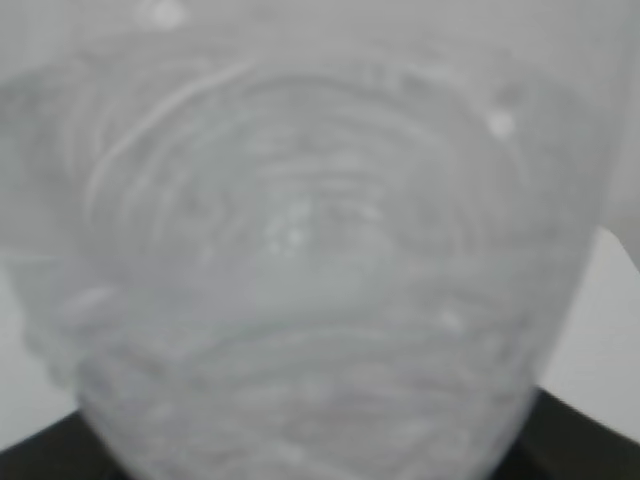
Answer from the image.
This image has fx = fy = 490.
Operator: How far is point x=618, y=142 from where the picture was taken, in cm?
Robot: 43.6 centimeters.
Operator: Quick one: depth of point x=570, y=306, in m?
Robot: 0.380 meters.
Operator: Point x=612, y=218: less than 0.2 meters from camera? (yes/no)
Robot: No.
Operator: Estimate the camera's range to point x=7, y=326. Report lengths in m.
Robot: 0.363 meters.
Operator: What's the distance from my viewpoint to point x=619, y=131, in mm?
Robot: 431 millimeters.
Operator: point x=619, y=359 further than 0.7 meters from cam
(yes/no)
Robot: No.
